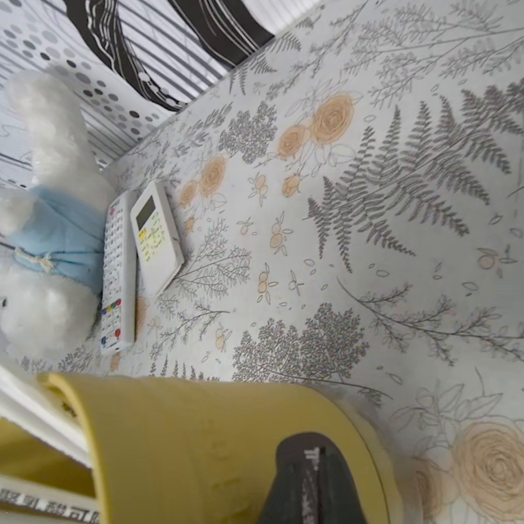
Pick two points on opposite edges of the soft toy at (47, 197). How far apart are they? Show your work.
Real span ≈ 29.1 cm
Opposite edges: (24, 354), (65, 86)
Apparent span = √((65 - 24)² + (354 - 86)²) = 271 px
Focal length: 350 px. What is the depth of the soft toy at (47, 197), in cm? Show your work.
Distance from the camera = focal length · real span / apparent span = 350 · 29.1 / 271 = 37.6 cm
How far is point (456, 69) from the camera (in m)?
0.216
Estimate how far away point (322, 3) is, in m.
0.321
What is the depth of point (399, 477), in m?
0.183
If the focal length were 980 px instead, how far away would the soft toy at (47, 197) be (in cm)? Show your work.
Distance from the camera = focal length · real span / apparent span = 980 · 29.1 / 271 = 105.2 cm
